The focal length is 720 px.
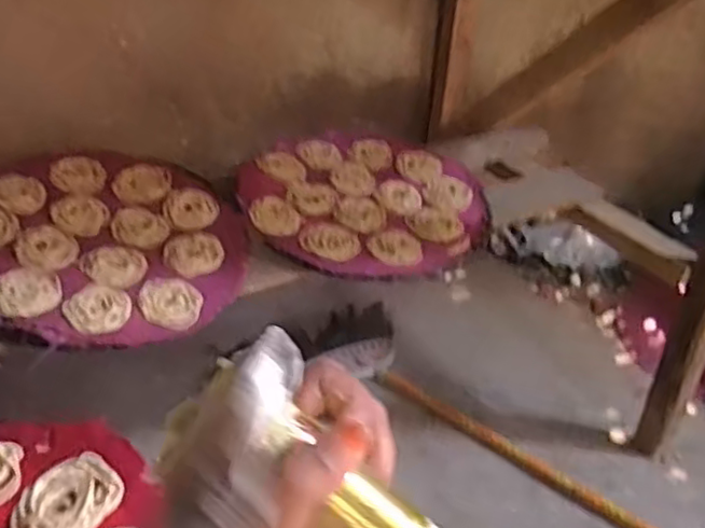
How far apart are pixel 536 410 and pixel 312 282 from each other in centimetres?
48.7

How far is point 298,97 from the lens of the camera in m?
1.299

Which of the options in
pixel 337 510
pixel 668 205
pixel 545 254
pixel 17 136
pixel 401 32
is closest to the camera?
pixel 337 510

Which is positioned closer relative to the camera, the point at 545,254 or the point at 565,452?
the point at 565,452

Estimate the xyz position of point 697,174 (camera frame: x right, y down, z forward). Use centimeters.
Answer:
(85.3, -22.2, 178.5)

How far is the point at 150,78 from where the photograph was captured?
1.162 metres

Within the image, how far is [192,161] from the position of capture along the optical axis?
1264 mm

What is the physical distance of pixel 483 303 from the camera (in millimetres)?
1503

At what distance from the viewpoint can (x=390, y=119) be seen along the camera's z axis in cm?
140.6

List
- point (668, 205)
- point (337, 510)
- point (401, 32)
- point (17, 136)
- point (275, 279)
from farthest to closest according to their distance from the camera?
point (668, 205) > point (401, 32) > point (17, 136) > point (275, 279) > point (337, 510)

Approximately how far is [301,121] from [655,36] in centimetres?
88.5

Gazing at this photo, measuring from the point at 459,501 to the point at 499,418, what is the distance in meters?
0.231

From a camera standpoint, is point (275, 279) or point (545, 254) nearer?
point (275, 279)

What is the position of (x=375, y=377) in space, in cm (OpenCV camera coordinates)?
(4.0, 19.8, 126.1)

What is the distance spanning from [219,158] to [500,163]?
49.6cm

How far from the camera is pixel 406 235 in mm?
988

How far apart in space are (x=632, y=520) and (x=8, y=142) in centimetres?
110.4

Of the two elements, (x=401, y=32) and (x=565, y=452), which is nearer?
(x=565, y=452)

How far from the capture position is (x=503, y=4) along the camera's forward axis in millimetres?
1407

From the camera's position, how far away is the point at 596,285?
156.0 cm

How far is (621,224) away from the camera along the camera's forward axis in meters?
1.068

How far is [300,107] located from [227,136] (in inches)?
5.64

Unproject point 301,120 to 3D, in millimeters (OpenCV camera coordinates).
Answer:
(-94, -264, 1326)
